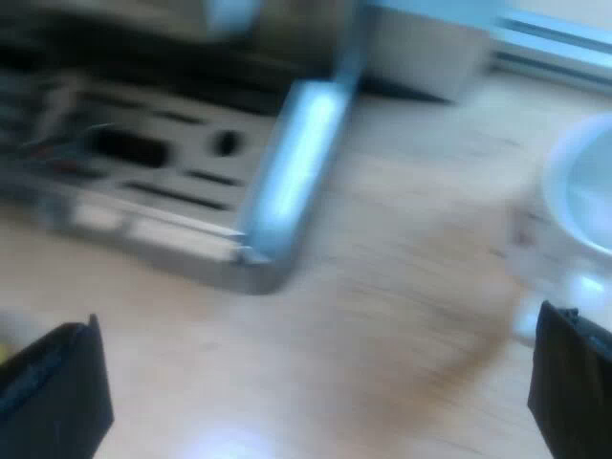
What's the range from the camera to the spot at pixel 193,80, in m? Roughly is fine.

0.37

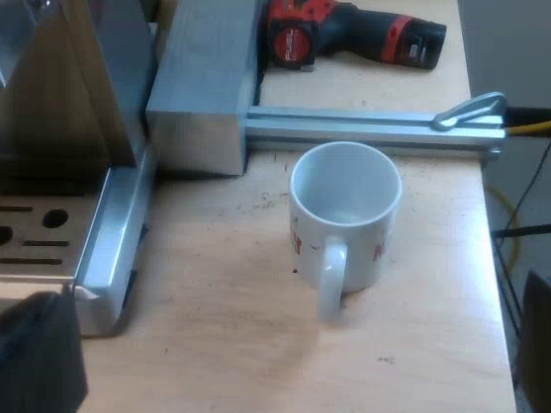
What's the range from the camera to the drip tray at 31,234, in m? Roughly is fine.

0.46

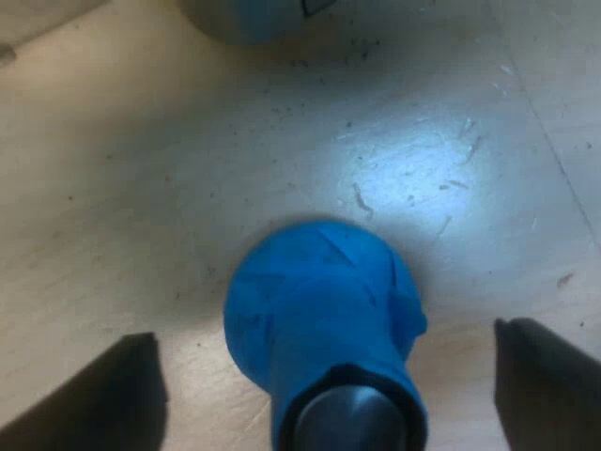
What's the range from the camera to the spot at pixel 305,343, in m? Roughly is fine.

0.10

